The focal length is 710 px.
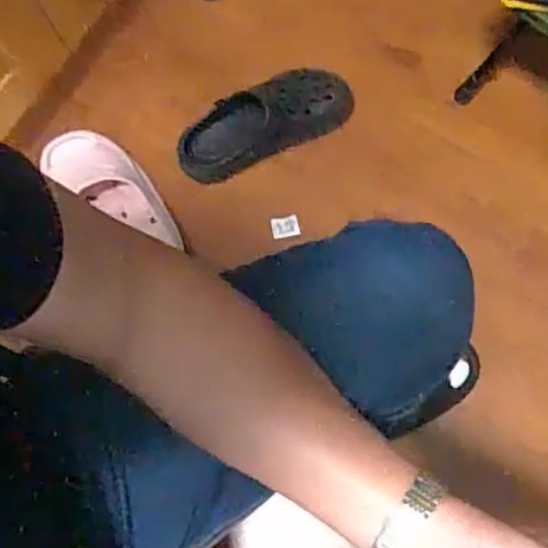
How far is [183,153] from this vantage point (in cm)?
101.1

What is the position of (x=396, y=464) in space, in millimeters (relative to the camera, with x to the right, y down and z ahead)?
(76, 118, 433)

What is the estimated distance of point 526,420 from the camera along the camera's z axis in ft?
3.268

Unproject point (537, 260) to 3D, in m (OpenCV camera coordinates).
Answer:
(0.403, -0.021, 1.045)

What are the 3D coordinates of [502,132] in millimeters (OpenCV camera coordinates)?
(341, -212, 1028)

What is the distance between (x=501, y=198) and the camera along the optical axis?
105.3 cm

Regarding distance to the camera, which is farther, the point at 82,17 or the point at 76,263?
the point at 82,17

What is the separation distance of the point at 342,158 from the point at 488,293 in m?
0.326

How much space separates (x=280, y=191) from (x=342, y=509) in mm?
666

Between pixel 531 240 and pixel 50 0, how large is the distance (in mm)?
732

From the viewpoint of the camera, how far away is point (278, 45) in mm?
1137

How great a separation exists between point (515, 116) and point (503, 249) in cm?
20.1

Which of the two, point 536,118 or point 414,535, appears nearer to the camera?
point 414,535

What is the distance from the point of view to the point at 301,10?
3.757 feet

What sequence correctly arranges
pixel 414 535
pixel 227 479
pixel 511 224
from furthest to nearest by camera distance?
pixel 511 224, pixel 227 479, pixel 414 535

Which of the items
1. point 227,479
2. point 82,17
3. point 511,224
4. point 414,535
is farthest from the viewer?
point 511,224

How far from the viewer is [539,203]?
103.1 centimetres

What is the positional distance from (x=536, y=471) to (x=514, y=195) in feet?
1.339

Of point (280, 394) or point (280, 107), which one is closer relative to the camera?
point (280, 394)

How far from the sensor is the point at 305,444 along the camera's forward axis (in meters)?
0.438

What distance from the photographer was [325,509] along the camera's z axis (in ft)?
1.436

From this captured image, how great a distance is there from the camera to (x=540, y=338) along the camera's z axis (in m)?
1.030

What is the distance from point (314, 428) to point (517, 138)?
733mm
